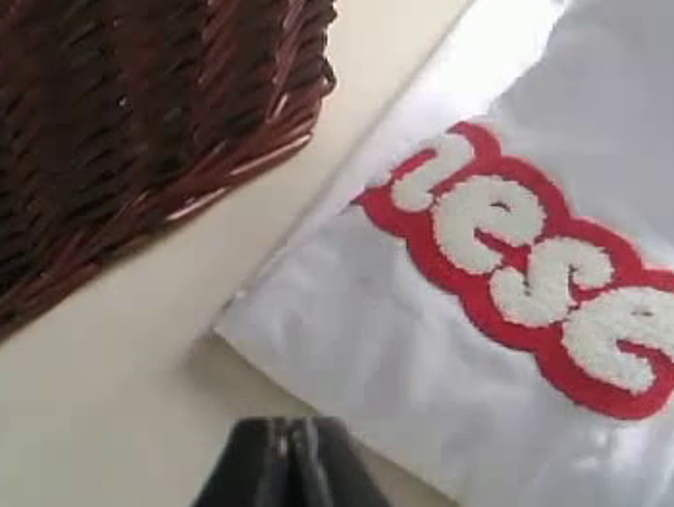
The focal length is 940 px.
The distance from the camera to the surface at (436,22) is 525 mm.
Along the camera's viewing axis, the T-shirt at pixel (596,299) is 365 mm out.
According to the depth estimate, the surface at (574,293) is 367 mm from the camera.
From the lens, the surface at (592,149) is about 400 mm away.
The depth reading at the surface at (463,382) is 352 mm.
